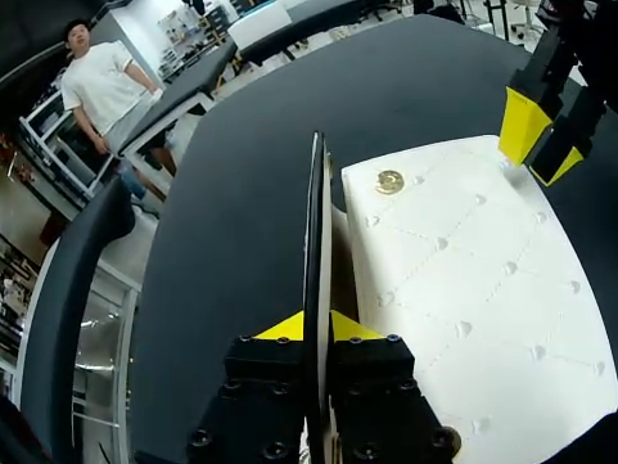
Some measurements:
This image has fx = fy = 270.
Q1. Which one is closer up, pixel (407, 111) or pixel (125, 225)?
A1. Of pixel (407, 111) and pixel (125, 225), the lower depth value goes to pixel (407, 111).

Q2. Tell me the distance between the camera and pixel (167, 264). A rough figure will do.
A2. The range from the camera to pixel (167, 264) is 0.36 m.

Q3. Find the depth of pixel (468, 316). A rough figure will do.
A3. The camera's distance to pixel (468, 316) comes out to 0.11 m.

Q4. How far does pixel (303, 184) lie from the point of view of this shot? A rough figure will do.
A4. The camera is separated from pixel (303, 184) by 0.32 m.

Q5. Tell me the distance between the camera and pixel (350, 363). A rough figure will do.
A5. From where the picture was taken, pixel (350, 363) is about 0.07 m away.

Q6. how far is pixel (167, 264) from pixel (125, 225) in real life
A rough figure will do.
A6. The distance from pixel (125, 225) to pixel (167, 264) is 0.79 m.

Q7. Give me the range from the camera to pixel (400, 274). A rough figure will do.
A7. Pixel (400, 274) is at a depth of 0.14 m.

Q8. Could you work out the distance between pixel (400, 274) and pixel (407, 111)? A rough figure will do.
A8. The distance of pixel (400, 274) from pixel (407, 111) is about 0.26 m.

